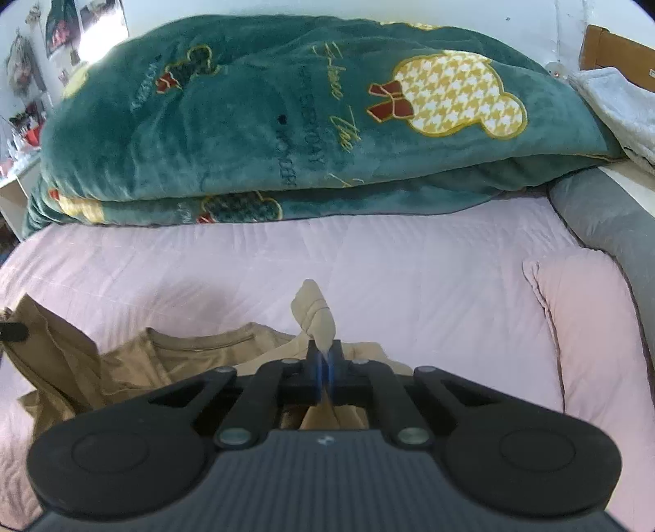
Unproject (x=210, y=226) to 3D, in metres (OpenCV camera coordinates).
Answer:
(-0.224, -0.098, 0.569)

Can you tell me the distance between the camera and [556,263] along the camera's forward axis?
38.1cm

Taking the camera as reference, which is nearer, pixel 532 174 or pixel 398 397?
pixel 398 397

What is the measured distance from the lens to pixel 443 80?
396 millimetres

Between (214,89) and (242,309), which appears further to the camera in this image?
(214,89)

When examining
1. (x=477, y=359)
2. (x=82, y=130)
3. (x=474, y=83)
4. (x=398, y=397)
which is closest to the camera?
(x=398, y=397)

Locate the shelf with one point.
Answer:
(15,198)

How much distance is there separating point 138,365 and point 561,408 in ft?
1.782

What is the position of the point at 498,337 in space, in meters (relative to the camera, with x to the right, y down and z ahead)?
(0.234, 0.082, 0.358)

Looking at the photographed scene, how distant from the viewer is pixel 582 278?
0.333 m

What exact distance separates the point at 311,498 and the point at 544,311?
1.540 ft

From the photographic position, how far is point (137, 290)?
473 mm

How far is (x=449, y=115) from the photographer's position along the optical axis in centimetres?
40.6

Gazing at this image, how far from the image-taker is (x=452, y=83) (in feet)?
1.284

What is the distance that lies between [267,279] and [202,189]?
0.201m

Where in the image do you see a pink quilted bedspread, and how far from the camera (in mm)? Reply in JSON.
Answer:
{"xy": [409, 266], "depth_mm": 454}

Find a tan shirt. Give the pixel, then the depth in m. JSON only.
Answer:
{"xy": [196, 356], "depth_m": 0.370}

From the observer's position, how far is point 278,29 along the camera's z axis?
56.5cm

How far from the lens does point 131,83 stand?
0.489 m

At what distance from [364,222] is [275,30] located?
541 millimetres
